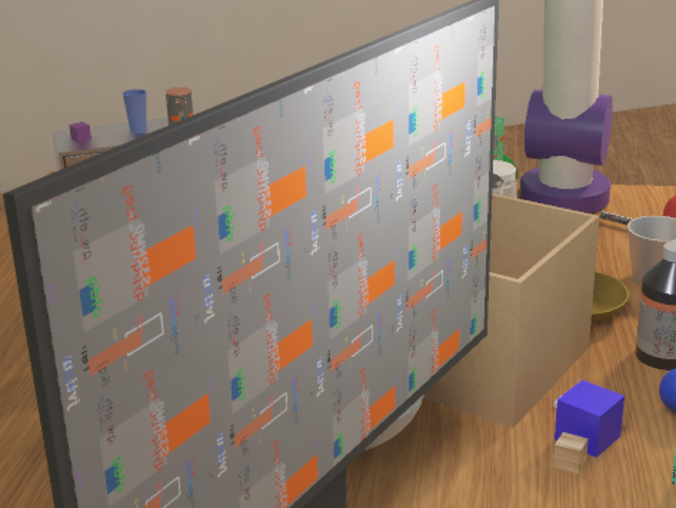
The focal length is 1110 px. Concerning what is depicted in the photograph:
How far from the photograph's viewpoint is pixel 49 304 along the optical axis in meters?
0.56

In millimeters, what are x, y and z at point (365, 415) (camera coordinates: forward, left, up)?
(877, -21, -128)

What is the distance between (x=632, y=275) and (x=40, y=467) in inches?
31.38

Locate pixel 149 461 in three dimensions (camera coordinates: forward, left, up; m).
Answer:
(0.656, 0.111, -0.122)

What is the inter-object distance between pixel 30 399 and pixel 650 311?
703 mm

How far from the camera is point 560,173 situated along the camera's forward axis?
66.23 inches

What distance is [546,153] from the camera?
167.7cm

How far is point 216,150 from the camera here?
648 mm

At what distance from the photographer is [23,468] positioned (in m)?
1.13

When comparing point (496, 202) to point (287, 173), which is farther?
point (496, 202)

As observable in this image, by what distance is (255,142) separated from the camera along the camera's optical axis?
67.8cm

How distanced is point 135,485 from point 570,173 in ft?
3.81

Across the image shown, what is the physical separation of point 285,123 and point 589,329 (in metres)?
0.71

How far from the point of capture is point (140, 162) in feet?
1.96

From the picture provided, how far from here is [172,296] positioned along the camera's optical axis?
64.2 centimetres
